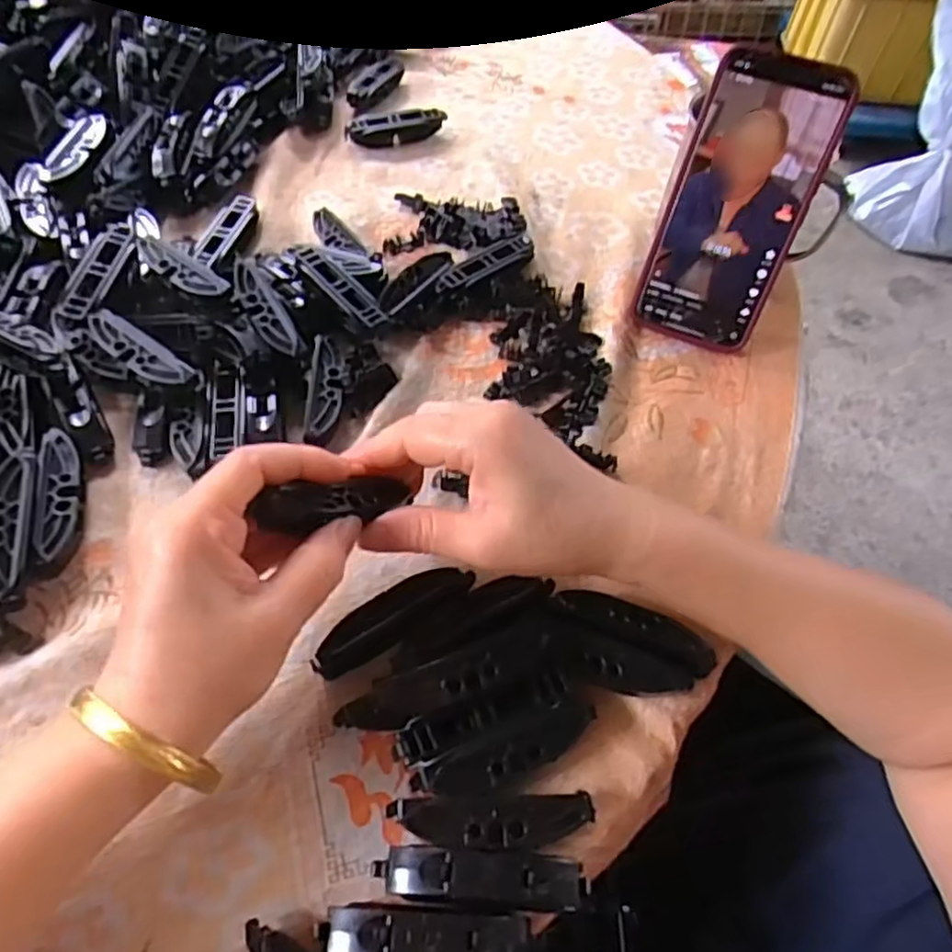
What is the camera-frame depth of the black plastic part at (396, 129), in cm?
52.3
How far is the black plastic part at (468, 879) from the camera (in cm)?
25.9
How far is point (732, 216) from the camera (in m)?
0.39
